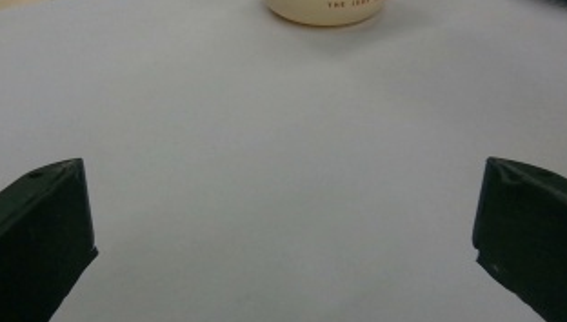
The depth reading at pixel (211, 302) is 14.9 cm.
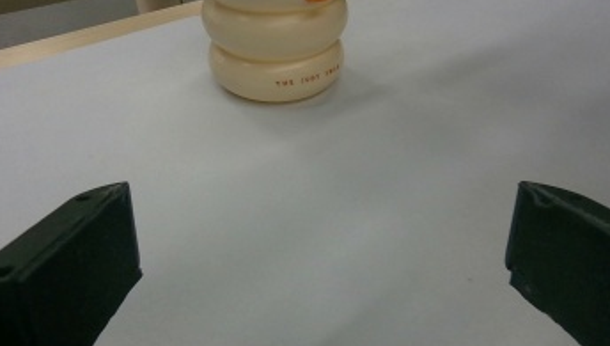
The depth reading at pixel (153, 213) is 20.5 cm.
